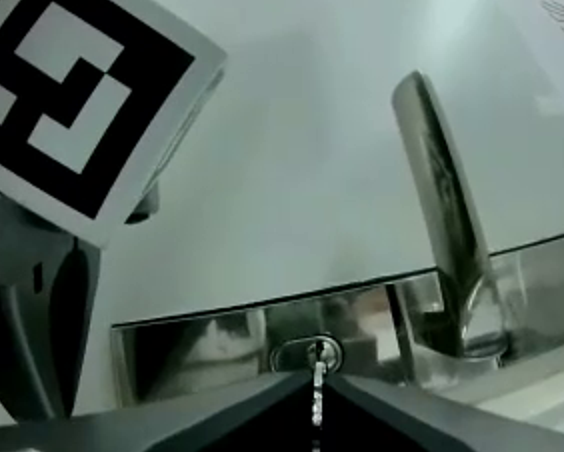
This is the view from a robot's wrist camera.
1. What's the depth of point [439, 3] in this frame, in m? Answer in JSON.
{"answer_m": 0.233}
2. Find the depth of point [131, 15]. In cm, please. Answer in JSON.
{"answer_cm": 7.0}
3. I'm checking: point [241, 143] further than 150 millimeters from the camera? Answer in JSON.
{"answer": true}
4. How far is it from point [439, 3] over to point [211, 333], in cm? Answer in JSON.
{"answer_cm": 34.8}
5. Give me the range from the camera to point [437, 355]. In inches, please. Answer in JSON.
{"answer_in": 5.5}
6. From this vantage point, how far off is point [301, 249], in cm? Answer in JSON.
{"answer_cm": 18.5}
